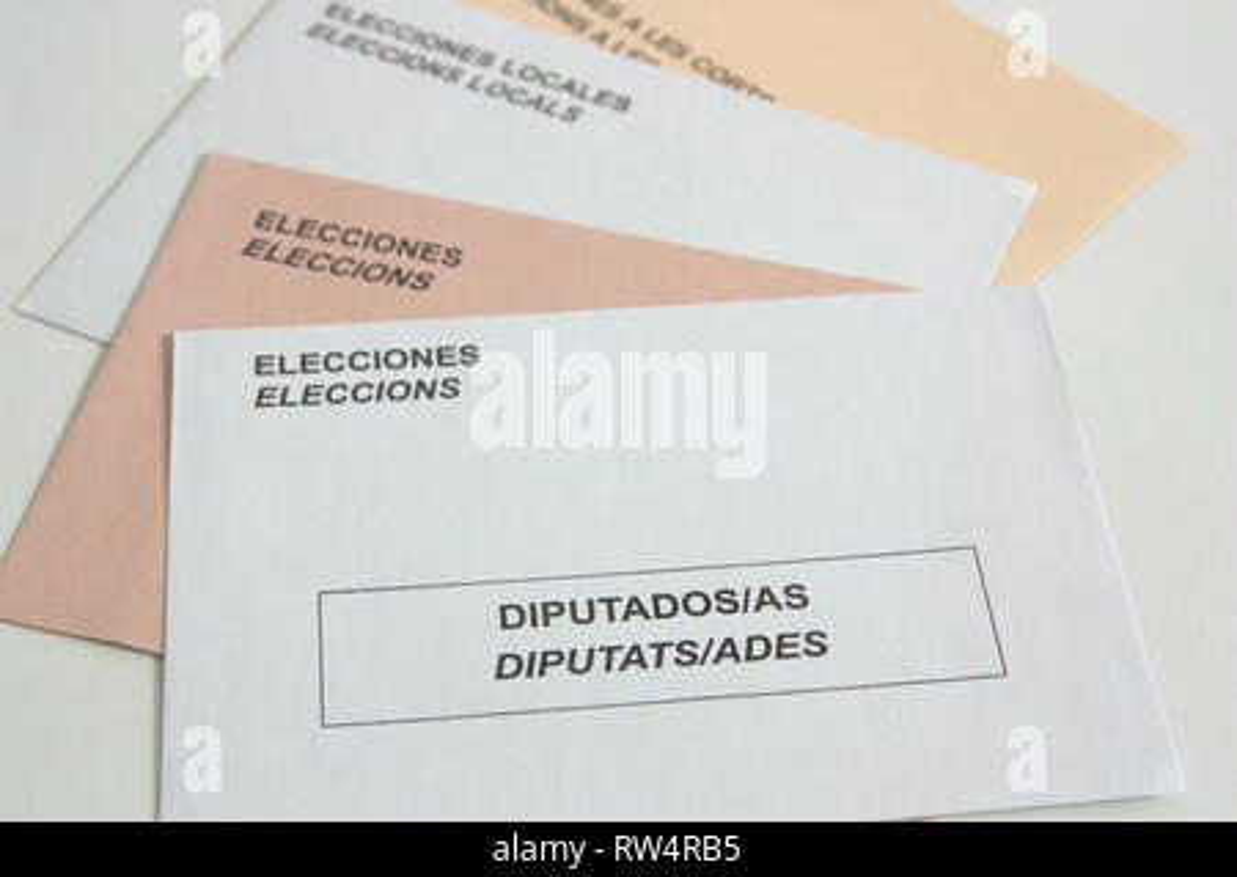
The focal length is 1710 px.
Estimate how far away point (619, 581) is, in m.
0.294
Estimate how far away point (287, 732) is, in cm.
28.1
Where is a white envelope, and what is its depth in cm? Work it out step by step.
Location: (641, 570)
Edges: (171, 570), (1120, 578)
Apparent span = √((1120 − 171)² + (578 − 570)²) = 949 px
Real span ≈ 16.3 cm
Depth = focal length × real span ÷ apparent span = 1710 × 16.3 ÷ 949 = 29.4 cm
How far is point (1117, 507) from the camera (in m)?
0.307
